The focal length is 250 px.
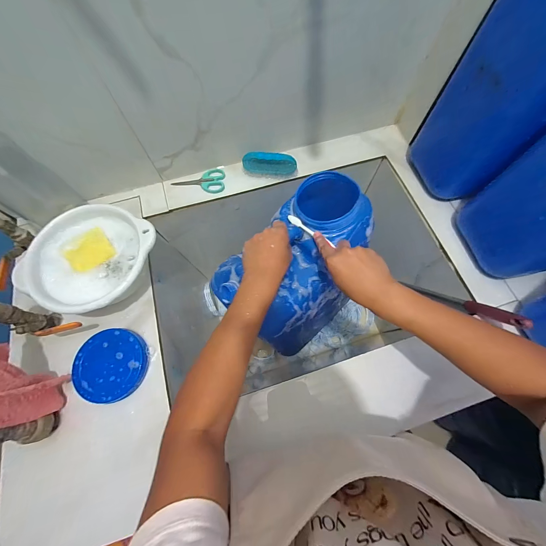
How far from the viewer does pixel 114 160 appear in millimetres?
533

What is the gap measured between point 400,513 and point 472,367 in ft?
0.577

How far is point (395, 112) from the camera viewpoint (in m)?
0.605

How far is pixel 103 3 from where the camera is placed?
325 millimetres

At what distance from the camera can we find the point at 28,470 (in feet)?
1.292

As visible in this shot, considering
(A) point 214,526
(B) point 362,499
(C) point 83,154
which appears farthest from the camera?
(C) point 83,154

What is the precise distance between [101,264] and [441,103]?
69.9 centimetres

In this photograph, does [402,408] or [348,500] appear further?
[402,408]

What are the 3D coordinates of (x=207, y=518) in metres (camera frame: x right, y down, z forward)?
(-0.049, 0.185, 0.190)

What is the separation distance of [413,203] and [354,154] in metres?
0.184

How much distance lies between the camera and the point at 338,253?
1.189 ft

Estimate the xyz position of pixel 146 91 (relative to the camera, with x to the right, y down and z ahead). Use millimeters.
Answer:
(-213, -305, 424)

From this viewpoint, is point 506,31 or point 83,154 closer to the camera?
point 506,31

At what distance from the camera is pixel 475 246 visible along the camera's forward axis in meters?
0.488

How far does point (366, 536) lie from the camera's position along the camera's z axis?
17.2 centimetres

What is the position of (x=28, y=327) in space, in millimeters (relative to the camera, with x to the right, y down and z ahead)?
(-409, 91, 421)

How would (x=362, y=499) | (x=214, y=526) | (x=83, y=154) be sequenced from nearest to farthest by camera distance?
(x=214, y=526) → (x=362, y=499) → (x=83, y=154)

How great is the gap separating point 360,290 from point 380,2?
0.486 meters

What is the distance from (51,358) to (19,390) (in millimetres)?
118

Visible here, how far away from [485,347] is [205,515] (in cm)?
32.1

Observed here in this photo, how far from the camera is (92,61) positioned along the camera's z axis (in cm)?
37.2

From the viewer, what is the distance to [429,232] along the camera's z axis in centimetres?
54.4
